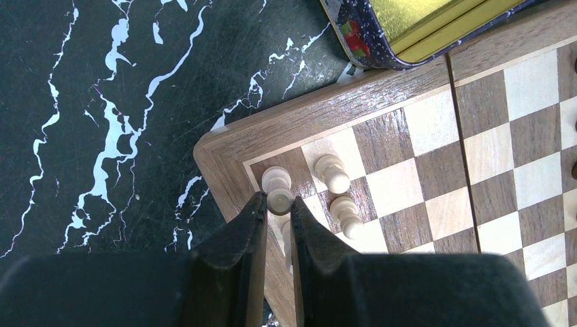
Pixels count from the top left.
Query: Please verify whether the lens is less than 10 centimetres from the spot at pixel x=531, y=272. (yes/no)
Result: No.
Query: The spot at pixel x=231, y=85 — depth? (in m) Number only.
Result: 0.173
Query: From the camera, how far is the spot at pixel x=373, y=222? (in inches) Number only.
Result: 7.1
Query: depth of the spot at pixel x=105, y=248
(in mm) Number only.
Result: 201
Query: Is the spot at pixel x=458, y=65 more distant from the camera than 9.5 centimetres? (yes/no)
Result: Yes.
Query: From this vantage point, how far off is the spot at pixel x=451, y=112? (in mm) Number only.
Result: 162
